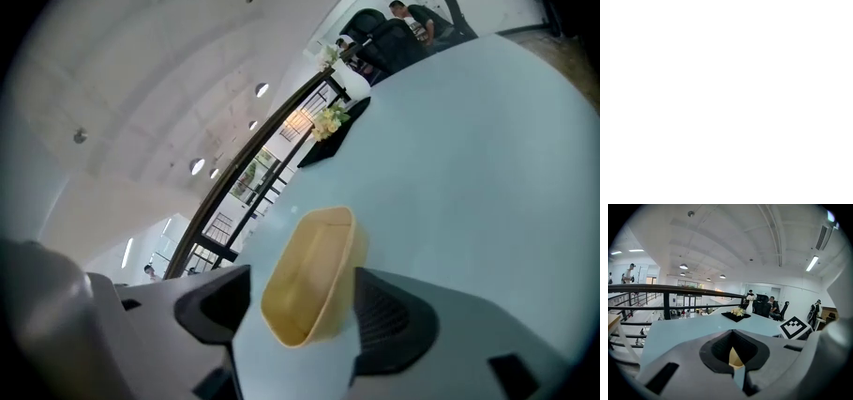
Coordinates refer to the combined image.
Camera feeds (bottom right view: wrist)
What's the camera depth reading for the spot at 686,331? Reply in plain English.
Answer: Roughly 300 millimeters.
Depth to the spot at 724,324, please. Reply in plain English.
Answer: 505 millimeters or so.
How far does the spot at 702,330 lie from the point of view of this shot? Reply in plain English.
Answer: 354 millimeters or so.
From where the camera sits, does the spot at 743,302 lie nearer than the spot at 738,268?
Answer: yes
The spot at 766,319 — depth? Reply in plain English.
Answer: I'd estimate 748 millimeters.
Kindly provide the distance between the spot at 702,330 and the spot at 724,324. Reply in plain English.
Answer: Around 211 millimeters.
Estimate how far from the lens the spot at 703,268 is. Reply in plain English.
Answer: Its depth is about 5566 millimeters.
